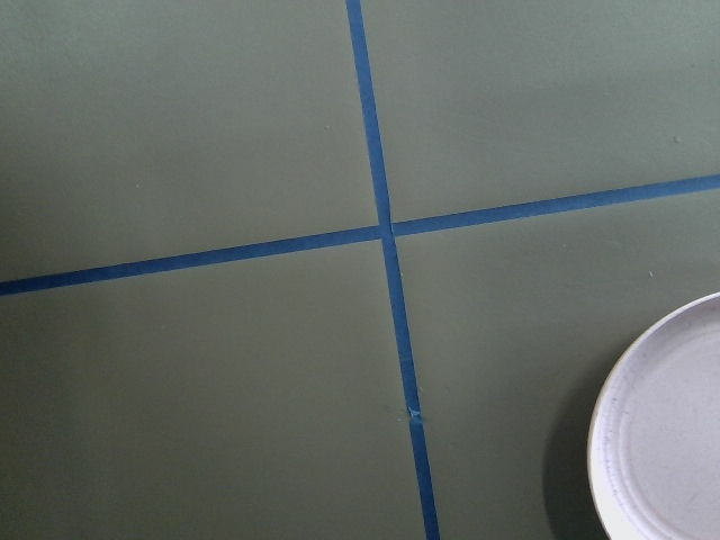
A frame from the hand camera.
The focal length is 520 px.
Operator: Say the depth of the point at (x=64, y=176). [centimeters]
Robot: About 38.3 cm
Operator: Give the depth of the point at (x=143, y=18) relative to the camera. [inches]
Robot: About 14.7 in
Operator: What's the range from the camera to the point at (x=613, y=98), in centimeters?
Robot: About 36.0 cm
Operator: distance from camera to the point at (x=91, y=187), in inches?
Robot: About 15.0 in
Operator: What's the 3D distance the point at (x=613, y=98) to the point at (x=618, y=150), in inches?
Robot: About 1.4 in
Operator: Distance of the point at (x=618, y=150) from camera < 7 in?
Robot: Nope
